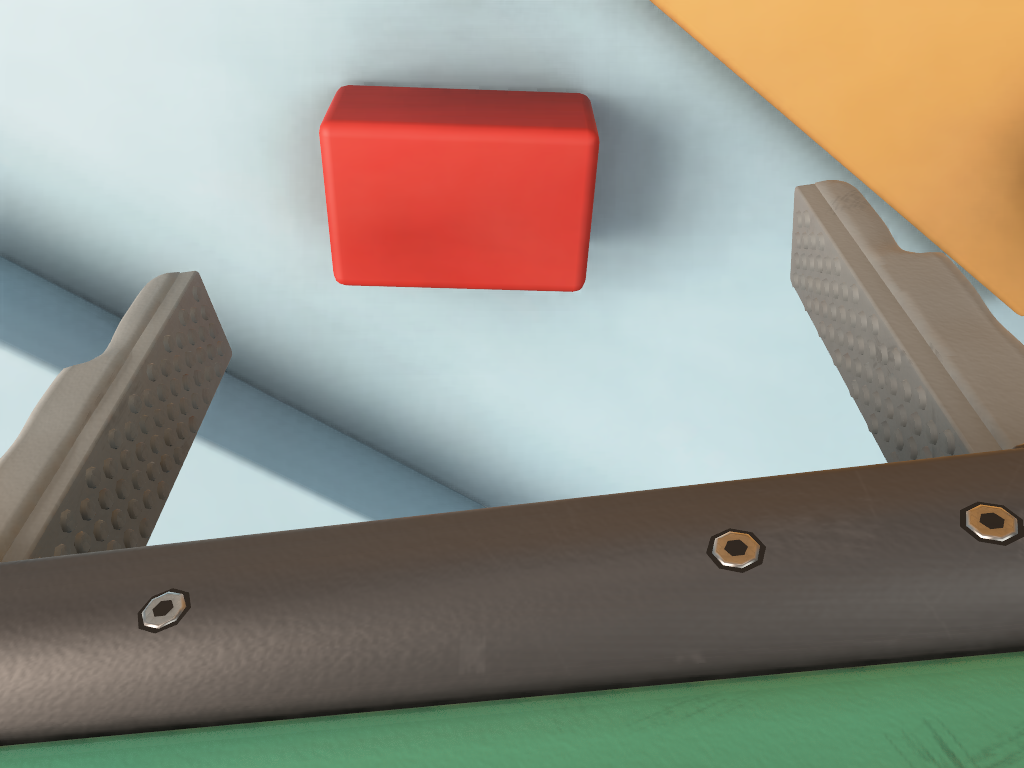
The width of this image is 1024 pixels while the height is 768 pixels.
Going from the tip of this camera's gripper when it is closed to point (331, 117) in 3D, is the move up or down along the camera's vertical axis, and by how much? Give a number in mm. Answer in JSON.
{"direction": "up", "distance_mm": 36}

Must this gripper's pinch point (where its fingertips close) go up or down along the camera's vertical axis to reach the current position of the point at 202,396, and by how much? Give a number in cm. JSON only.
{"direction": "down", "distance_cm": 2.3}

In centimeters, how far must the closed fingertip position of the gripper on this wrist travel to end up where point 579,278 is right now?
4.2

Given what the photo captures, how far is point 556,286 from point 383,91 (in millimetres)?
60

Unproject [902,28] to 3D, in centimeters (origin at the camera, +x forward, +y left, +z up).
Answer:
(18.2, -8.3, 7.6)

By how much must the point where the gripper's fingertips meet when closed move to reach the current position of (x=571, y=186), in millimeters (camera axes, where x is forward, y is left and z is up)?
(23, -16, 22)

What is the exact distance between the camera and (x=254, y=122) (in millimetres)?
206

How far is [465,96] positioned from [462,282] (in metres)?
0.042

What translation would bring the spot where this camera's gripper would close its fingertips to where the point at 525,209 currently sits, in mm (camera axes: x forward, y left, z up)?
(26, -6, 18)

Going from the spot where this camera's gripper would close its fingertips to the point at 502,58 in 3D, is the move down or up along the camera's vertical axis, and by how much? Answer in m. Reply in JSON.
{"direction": "up", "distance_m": 0.054}

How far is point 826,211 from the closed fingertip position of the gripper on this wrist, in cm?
6.0

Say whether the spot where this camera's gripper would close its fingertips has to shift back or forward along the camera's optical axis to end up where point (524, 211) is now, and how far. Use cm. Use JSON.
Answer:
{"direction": "forward", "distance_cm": 2.7}

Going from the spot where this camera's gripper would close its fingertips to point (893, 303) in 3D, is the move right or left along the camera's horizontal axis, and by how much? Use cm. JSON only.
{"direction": "right", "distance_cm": 5.6}

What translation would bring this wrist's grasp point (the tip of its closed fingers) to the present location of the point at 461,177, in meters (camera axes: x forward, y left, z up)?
(0.022, 0.008, 0.024)

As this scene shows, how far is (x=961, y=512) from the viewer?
0.071 meters

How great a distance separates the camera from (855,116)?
7.63 inches

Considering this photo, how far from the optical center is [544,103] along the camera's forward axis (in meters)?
0.193

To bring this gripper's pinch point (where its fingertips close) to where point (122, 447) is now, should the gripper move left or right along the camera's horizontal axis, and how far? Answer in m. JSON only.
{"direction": "left", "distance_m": 0.056}

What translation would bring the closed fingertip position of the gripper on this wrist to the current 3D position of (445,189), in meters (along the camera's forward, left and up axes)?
(0.023, 0.011, 0.022)

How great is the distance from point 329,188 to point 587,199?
57 mm
